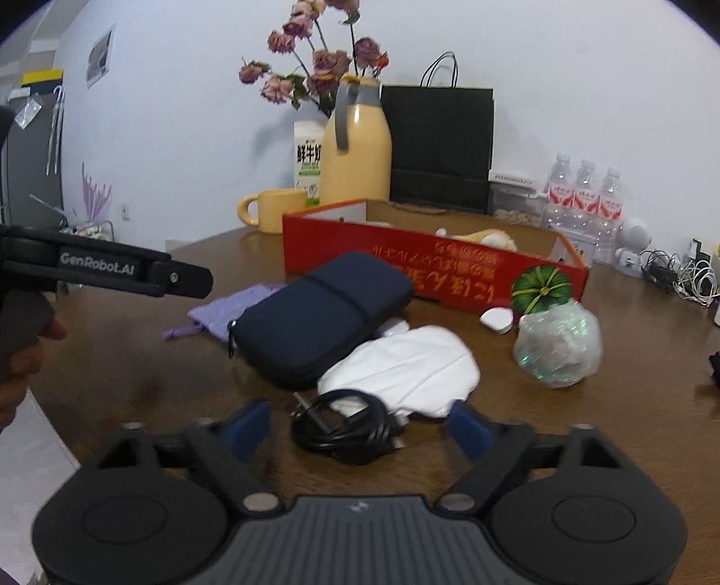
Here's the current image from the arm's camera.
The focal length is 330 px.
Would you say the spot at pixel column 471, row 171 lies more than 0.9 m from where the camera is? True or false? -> false
